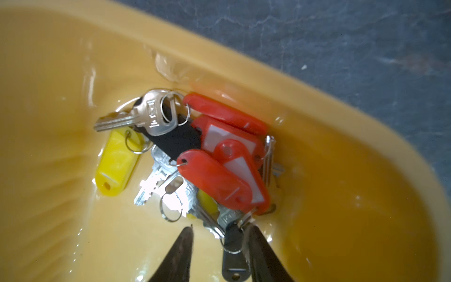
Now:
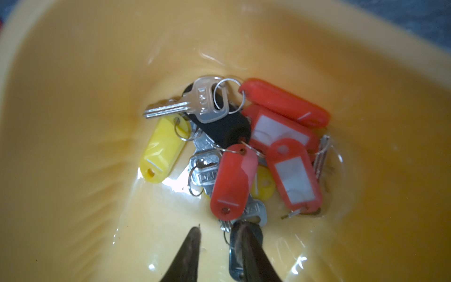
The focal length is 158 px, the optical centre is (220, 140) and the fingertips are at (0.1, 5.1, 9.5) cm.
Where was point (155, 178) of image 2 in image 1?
[112, 191]
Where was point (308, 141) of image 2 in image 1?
[255, 147]
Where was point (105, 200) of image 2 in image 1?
[59, 217]
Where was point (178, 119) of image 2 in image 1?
[129, 132]
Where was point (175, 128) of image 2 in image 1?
[126, 142]
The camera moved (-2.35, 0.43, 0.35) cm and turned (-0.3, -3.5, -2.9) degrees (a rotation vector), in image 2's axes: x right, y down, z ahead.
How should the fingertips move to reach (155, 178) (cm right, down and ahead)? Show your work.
Same point in image 1: (112, 191)
Lens distortion: small
With the camera's turn undone = (112, 191) rotated by (0.3, 3.5, 2.9) degrees = (123, 183)
Disparity in x = 123 - 155 = -32 px
Pixels from centre = 123 - 220 = -97 px
Depth = (focal length · move right - pixels from centre · move ahead) / disparity = (158 · (-2.35) - (-97) · 0.35) / (-32) = (-371.3 - (-33.95)) / (-32) = -337.35 / (-32) = 10.5 cm
Right of the camera ≈ -4.3 cm
Down from the camera ≈ 2.3 cm
Offset = (right, down, depth) - fingertips = (-4.3, 2.3, 10.5) - (0.1, 5.1, 9.5) = (-4.4, -2.8, 1.0) cm
Between the fingers? no
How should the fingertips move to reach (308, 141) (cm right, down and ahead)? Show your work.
Same point in image 1: (255, 147)
Lens distortion: small
With the camera's turn undone = (255, 147) rotated by (0.3, 3.5, 2.9) degrees = (265, 148)
Disparity in x = 265 - 308 = -43 px
Pixels from centre = 265 - 220 = 45 px
Depth = (focal length · move right - pixels from centre · move ahead) / disparity = (158 · (-2.35) - 45 · 0.35) / (-43) = (-371.3 - 15.75) / (-43) = -387.05 / (-43) = 9.0 cm
Right of the camera = (x - centre x) · depth / focal length = (308 - 220) · 9.0 / 158 = 5.0 cm
Down from the camera = (y - centre y) · depth / focal length = (141 - 140) · 9.0 / 158 = 0.1 cm
Offset = (right, down, depth) - fingertips = (5.0, 0.1, 9.0) - (0.1, 5.1, 9.5) = (4.9, -5.0, -0.5) cm
Between the fingers? no
